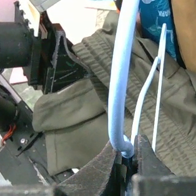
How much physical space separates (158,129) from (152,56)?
4.21 inches

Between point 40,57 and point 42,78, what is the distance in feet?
0.104

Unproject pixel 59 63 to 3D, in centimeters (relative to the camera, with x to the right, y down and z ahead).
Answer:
(-4.7, -4.4, 35.8)

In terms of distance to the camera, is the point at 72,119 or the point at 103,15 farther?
the point at 103,15

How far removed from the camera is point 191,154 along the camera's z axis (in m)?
0.363

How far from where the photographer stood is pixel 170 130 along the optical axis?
383 mm

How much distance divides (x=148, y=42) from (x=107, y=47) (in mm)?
59

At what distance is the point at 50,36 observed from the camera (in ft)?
1.099

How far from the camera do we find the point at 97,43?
41.0 centimetres

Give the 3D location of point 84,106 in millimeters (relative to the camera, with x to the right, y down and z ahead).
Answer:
(-24, 18, 549)

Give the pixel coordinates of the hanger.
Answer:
(120, 70)

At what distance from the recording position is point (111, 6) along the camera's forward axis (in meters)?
0.663

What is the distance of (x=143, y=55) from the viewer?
0.392 metres

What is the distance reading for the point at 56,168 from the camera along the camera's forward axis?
1.697ft

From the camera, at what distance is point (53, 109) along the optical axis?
554mm

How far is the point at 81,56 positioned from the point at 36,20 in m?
0.110

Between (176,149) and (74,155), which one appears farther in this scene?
(74,155)
